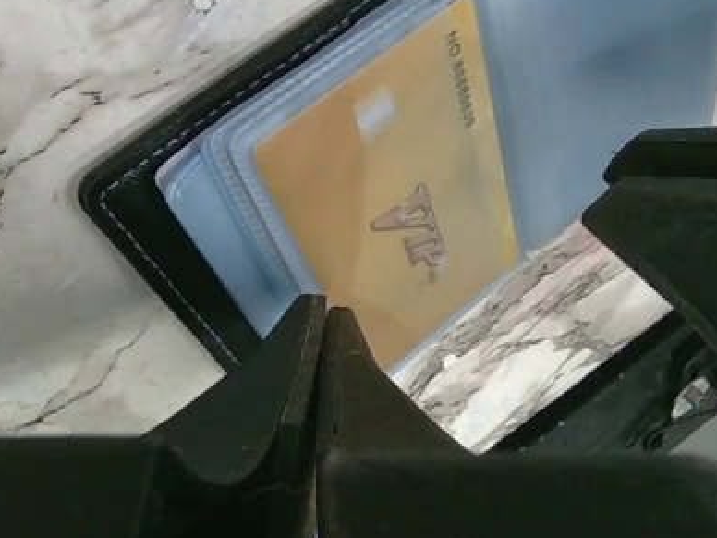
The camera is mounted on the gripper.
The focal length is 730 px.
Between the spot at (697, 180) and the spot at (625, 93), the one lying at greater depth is the spot at (625, 93).
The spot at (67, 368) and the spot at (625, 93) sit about 0.145 metres from each other.
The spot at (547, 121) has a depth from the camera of 0.173 metres.
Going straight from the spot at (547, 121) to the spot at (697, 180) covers 0.048 metres.
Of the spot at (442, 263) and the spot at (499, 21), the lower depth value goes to the spot at (499, 21).
